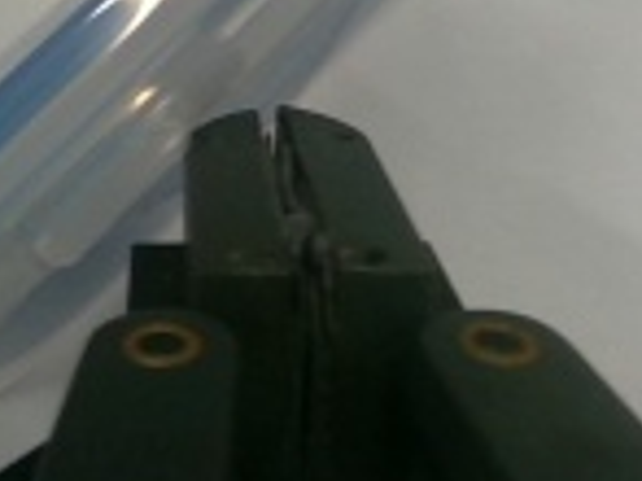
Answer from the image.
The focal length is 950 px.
Does the spot at (x=486, y=163) fall at a range of less than 6 cm from the camera?
no

Of the spot at (x=137, y=365) and the spot at (x=15, y=352), which sits deeper in the scene?
the spot at (x=15, y=352)

Depth of the spot at (x=639, y=198) from the viewer? In centimetres, please. A rough figure will do.
15 cm

which of the spot at (x=211, y=286) and the spot at (x=561, y=282) does the camera see from farther away
the spot at (x=561, y=282)

For the log: distance between the spot at (x=561, y=89) and the spot at (x=15, y=352)? In centimetres, please. A rough figure will do.
9 cm

